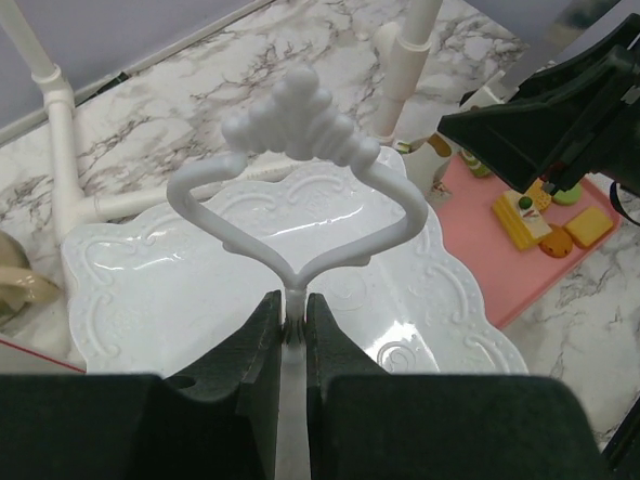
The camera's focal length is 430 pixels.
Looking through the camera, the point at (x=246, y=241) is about 122 mm away.
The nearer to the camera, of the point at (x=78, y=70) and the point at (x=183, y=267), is the point at (x=183, y=267).
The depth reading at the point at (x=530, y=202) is 478 mm.
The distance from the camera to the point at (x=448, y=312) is 168 mm.
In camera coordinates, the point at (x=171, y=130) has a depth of 545 mm.
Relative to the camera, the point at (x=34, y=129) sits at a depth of 539 mm.
